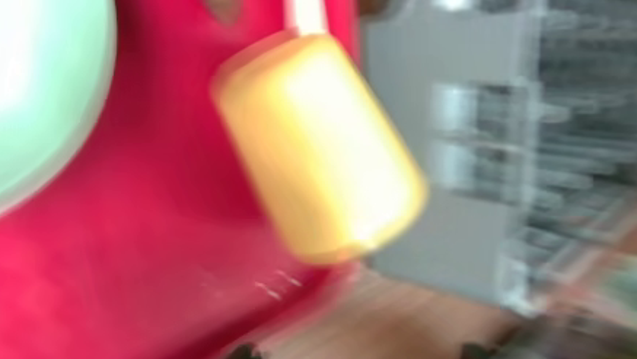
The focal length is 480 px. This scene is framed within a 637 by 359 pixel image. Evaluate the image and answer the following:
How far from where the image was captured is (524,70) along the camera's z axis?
0.720 ft

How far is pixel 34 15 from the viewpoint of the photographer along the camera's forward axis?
0.538 feet

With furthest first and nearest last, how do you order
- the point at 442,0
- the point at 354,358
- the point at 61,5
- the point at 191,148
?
the point at 354,358 → the point at 442,0 → the point at 191,148 → the point at 61,5

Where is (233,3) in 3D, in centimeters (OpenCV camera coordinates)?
(-3.6, -7.7, 21.4)

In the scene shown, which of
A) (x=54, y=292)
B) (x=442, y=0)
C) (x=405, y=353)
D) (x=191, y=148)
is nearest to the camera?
(x=54, y=292)

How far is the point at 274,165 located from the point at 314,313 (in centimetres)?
14.5

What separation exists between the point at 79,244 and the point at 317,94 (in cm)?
11.1

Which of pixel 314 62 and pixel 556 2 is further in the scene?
pixel 556 2

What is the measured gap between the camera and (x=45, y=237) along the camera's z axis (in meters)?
0.183

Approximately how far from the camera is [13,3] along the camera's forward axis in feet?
0.530

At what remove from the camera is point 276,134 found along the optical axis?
0.168m

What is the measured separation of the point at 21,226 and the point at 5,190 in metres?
0.049

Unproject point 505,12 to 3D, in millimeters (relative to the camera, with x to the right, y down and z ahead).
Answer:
(90, -81, 224)

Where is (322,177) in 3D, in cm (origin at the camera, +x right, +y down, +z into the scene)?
(0.2, -0.1, 16.7)

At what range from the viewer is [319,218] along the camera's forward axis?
0.168m

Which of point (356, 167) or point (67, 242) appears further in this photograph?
point (67, 242)

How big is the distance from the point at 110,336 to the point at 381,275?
0.174m

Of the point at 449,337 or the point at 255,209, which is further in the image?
the point at 449,337

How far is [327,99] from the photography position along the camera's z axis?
166mm

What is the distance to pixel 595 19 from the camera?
449 mm

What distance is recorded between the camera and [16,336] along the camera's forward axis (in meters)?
0.182

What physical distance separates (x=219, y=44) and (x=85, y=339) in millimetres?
137

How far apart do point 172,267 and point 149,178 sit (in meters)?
0.043
